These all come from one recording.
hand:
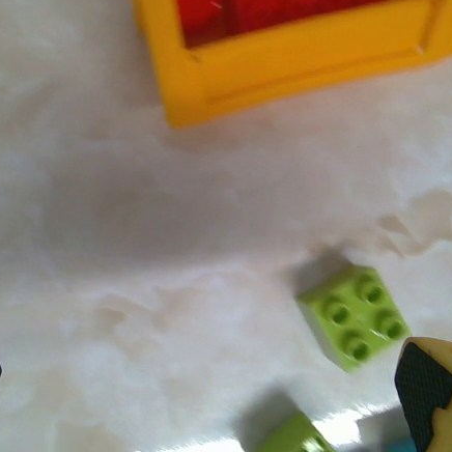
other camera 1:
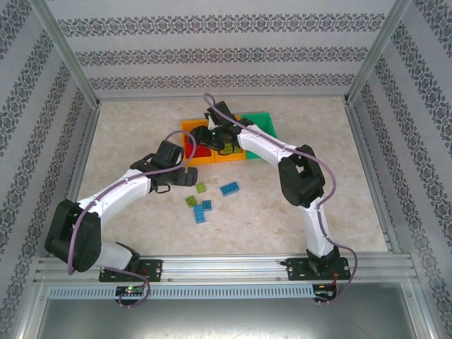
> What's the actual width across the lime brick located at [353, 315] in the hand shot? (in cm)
3.4 cm.
